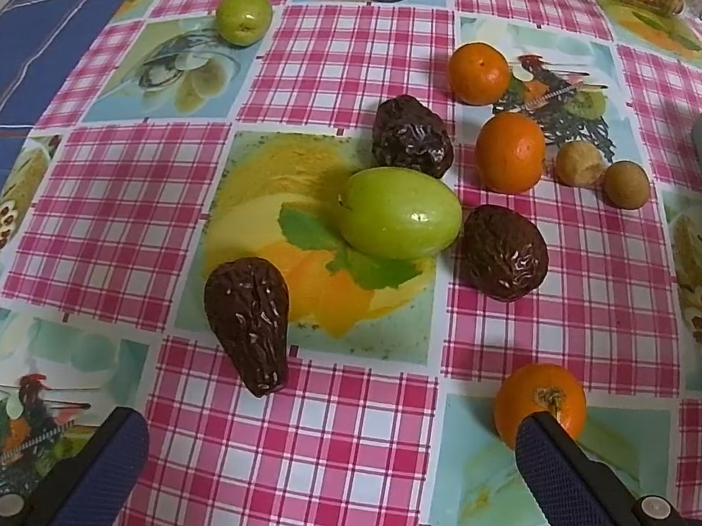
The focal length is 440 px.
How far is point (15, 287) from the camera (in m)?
0.215
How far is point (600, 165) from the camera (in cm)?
19.1
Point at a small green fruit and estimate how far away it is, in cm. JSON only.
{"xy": [242, 16], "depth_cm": 24.4}
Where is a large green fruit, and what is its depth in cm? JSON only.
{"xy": [400, 213], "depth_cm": 17.2}
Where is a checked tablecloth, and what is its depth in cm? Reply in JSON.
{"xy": [277, 494], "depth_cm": 16.2}
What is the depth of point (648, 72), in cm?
23.2
